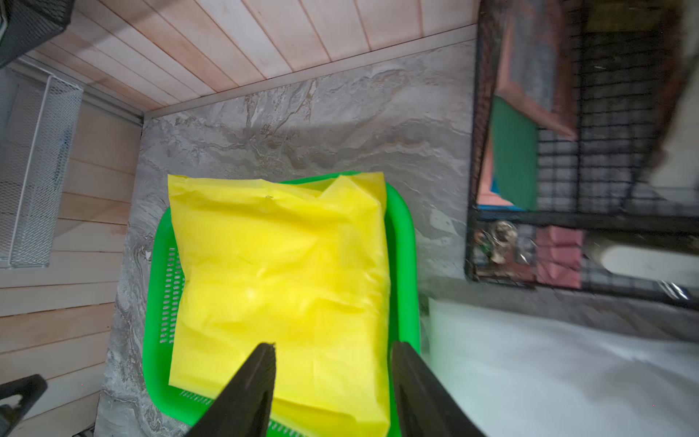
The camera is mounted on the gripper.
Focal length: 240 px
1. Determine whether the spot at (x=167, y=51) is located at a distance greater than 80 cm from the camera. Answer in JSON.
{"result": false}
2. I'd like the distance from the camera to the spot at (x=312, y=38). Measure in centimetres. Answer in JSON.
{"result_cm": 38.4}
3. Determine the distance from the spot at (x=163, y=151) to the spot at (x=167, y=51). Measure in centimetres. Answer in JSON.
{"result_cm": 23.4}
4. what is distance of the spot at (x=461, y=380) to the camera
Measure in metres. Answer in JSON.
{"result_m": 0.244}
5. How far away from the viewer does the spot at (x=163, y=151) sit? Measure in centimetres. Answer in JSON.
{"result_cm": 58.8}
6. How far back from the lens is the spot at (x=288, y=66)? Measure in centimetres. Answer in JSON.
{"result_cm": 44.2}
